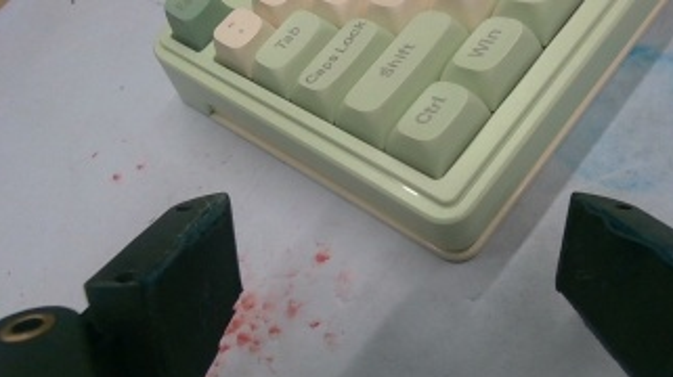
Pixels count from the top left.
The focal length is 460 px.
### If you had to point to where the key located at (500, 51) is, would you point right or left of centre?
Right

### If an object at the centre and the key located at (500, 51) were listed from left to right, would the key located at (500, 51) be listed before or after the centre object?
After

